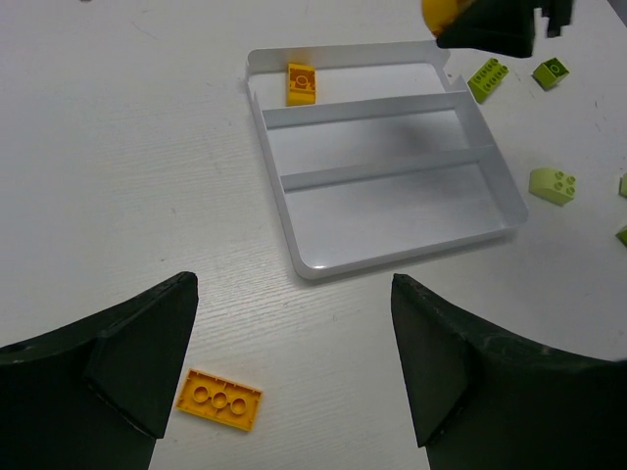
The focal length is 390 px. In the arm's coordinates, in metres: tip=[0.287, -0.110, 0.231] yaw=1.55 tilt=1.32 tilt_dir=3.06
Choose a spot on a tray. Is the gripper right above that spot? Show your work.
Tray: pixel (384, 176)
Spot straight below the gripper: (251, 355)
Offset right in the picture ≈ 0.139 m
Offset up in the picture ≈ 0.200 m
Picture right, in the arm's axes = (cos(yaw), sin(yaw)) = (cos(1.55), sin(1.55)) = (0.021, 1.000)
Picture up, in the arm's axes = (-sin(yaw), cos(yaw)) = (-1.000, 0.021)
Move = offset right × picture right + offset up × picture up = 0.139 × (0.021, 1.000) + 0.200 × (-1.000, 0.021) = (-0.197, 0.143) m
Target = tip + move = (0.287, -0.110) + (-0.197, 0.143) = (0.090, 0.033) m
Distance to move = √((-0.197)² + 0.143²) = 0.243 m
Lined up (within 0.02 m)? 0.243 ≥ 0.02, so no
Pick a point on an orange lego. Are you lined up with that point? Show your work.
Orange lego: pixel (210, 397)
Spot straight below the gripper: (251, 355)
Offset right in the picture ≈ -0.032 m
Offset up in the picture ≈ -0.036 m
Picture right, in the arm's axes = (cos(yaw), sin(yaw)) = (cos(1.55), sin(1.55)) = (0.021, 1.000)
Picture up, in the arm's axes = (-sin(yaw), cos(yaw)) = (-1.000, 0.021)
Move = offset right × picture right + offset up × picture up = -0.032 × (0.021, 1.000) + (-0.036) × (-1.000, 0.021) = (0.035, -0.033) m
Target = tip + move = (0.287, -0.110) + (0.035, -0.033) = (0.322, -0.143) m
Distance to move = √(0.035² + (-0.033)²) = 0.048 m
Lined up (within 0.02 m)? 0.048 ≥ 0.02, so no
